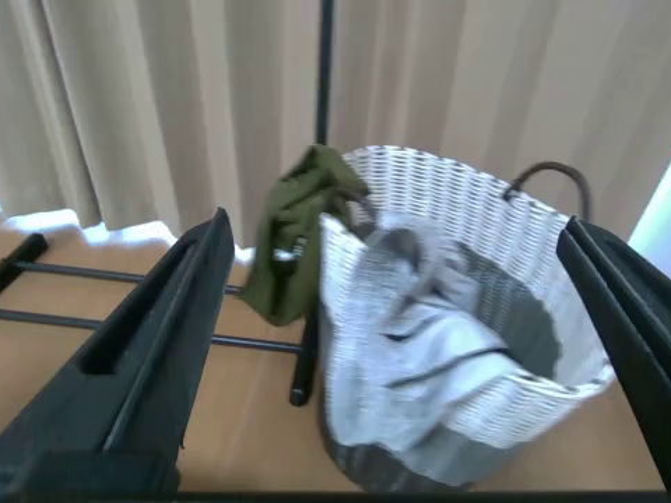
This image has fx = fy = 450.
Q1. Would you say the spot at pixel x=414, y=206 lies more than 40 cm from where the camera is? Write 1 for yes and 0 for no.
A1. 1

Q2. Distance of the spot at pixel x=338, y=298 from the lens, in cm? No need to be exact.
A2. about 52 cm

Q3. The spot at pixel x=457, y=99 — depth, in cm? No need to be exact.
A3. about 97 cm

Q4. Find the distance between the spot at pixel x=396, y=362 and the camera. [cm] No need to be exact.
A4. about 52 cm

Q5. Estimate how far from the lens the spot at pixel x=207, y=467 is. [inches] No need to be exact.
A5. about 30 in

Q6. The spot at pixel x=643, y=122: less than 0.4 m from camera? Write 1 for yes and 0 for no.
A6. 0

